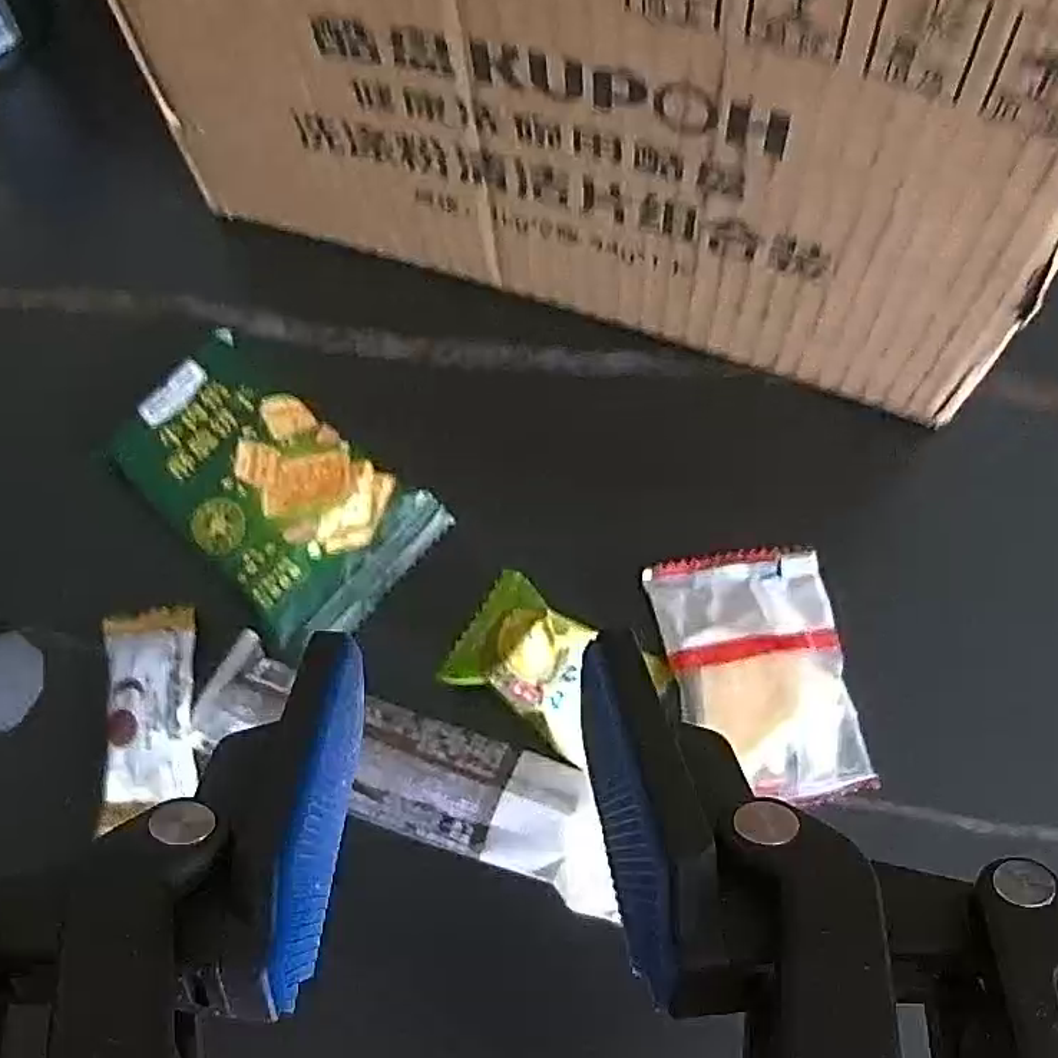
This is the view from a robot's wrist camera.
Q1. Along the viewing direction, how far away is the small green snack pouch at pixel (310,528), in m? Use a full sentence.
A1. From where the picture was taken, the small green snack pouch at pixel (310,528) is about 0.211 meters away.

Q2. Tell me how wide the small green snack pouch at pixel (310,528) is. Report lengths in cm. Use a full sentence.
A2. In reality, the small green snack pouch at pixel (310,528) is 4.6 centimeters wide.

